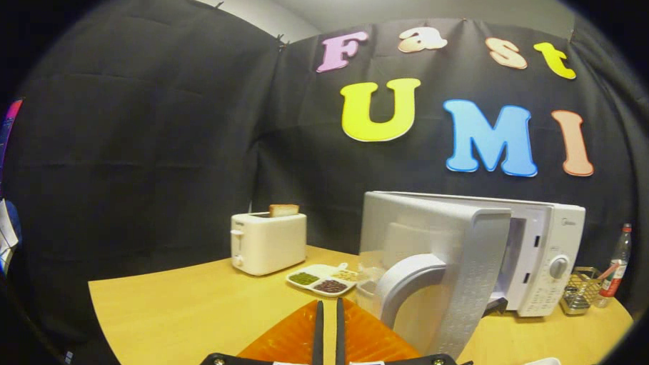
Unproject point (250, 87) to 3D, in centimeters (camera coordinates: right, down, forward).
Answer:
(-36.5, -55.1, 104.2)

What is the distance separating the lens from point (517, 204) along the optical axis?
0.266 meters

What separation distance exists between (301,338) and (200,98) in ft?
3.477

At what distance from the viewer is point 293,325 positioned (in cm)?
9.8

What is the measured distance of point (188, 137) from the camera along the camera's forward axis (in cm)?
82.1

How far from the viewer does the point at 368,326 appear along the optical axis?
9.6 centimetres

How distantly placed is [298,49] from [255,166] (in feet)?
2.676

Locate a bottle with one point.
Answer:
(617, 257)

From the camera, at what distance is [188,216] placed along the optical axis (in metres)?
0.814

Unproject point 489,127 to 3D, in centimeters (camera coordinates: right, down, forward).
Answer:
(55.7, -23.8, 64.1)

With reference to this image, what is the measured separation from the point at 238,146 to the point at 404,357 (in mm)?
1057

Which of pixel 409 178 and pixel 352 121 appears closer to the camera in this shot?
pixel 409 178

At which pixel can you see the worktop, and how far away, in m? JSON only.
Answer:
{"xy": [177, 314], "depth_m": 0.294}

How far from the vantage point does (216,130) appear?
919mm

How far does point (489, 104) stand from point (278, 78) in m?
1.019

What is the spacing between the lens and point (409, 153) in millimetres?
763

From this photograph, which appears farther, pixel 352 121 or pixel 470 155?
pixel 352 121

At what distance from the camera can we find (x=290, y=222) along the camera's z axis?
631mm

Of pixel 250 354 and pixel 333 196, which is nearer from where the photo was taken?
pixel 250 354
